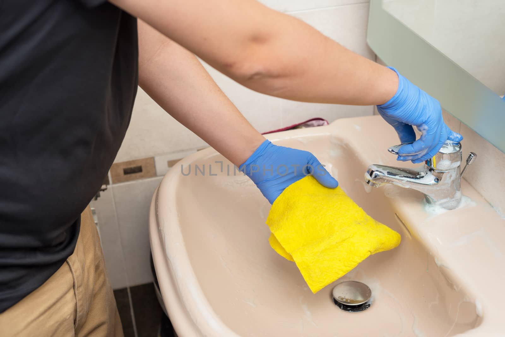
The chrome drain stopper @ (352, 296) width? Answer: 62 millimetres
Hey, how wide's the blue rubber glove @ (283, 168)? Answer: 95 millimetres
Find the distance between the chrome drain stopper @ (352, 296) and the yellow cleaning cloth @ (324, 232). Answer: 127 millimetres
distance camera the blue rubber glove @ (283, 168) Answer: 1144 millimetres
